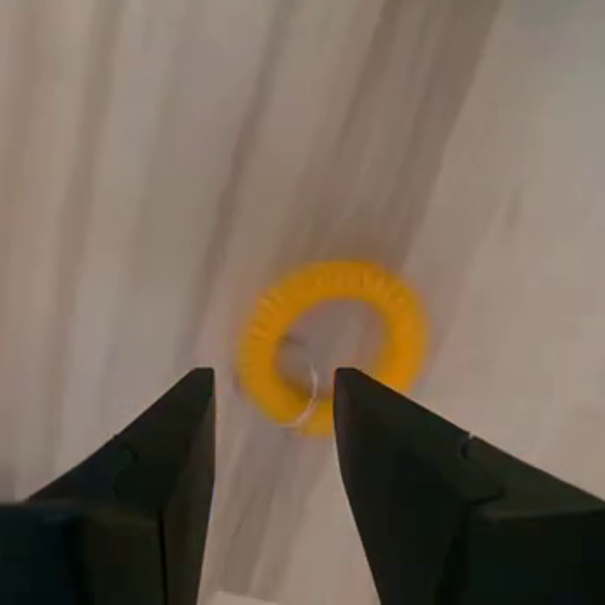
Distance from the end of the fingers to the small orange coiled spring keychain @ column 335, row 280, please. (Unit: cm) The separation between the fingertips and the small orange coiled spring keychain @ column 335, row 280 measures 4.8 cm.
